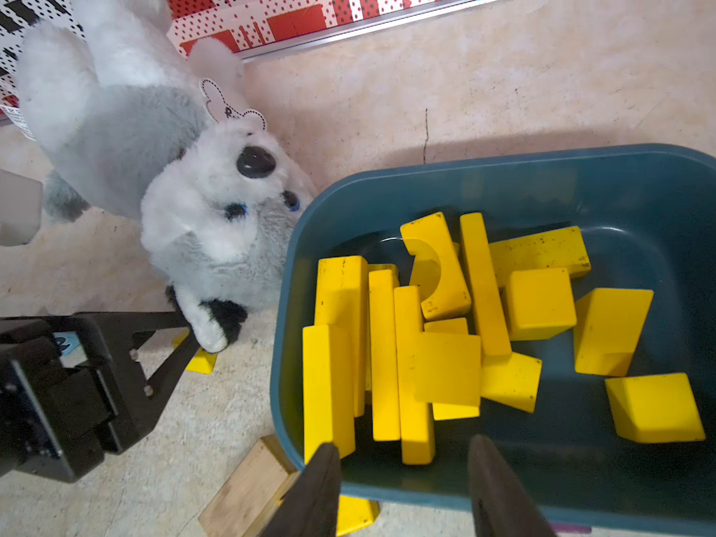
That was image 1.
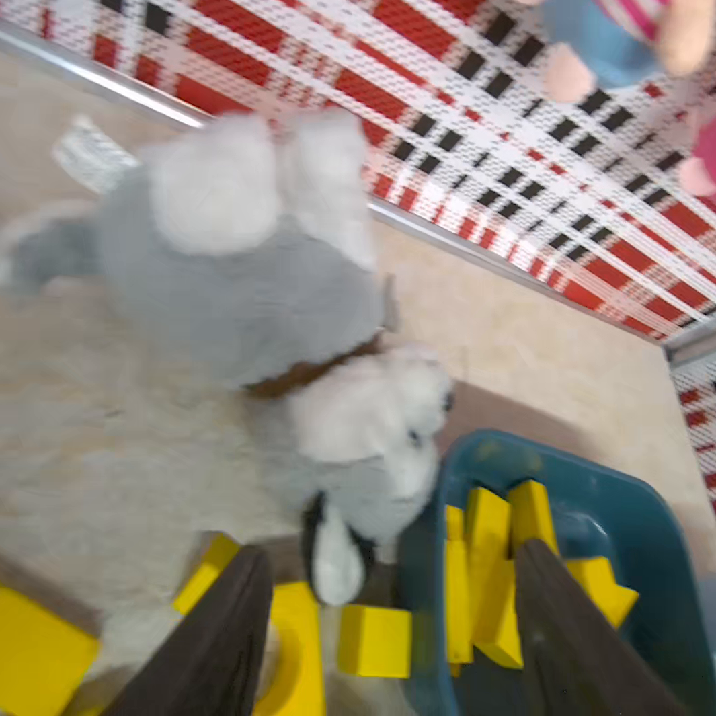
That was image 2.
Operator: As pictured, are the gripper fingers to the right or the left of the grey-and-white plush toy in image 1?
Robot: Right
